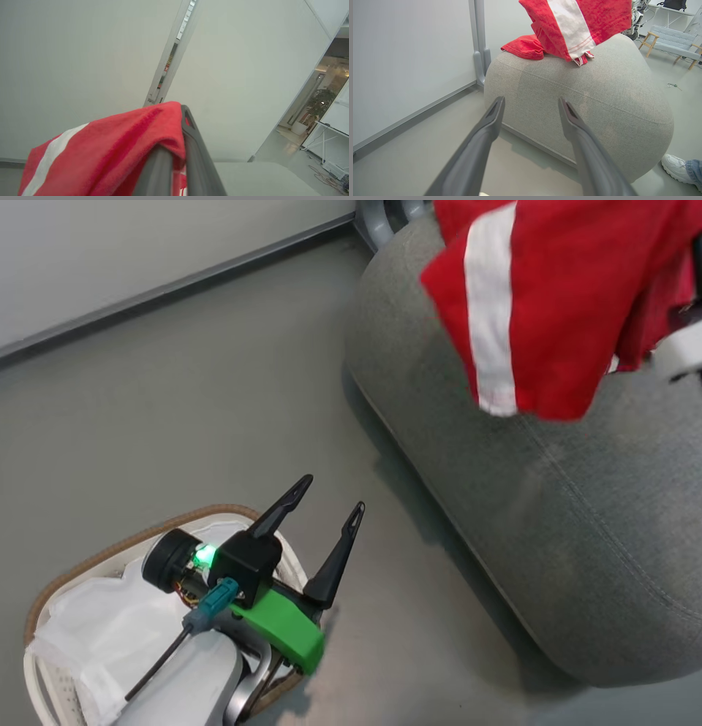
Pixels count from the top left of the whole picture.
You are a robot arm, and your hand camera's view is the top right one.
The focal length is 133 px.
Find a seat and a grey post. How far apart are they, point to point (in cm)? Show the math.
Seat: pixel (576, 103), depth ≈ 32.3 cm
Grey post: pixel (478, 41), depth ≈ 64.3 cm
Difference across the image ≈ 45.6 cm
Depth difference = 64.3 - 32.3 = 32.0 cm
Straight-line distance = √(difference across the image² + depth difference²) = √(45.6² + 32.0²) = 55.7 cm
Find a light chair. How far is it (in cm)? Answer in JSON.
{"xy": [669, 45], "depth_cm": 159.4}
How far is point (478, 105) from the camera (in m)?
0.680
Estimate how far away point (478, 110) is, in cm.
65.4
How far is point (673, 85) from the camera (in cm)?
128.0
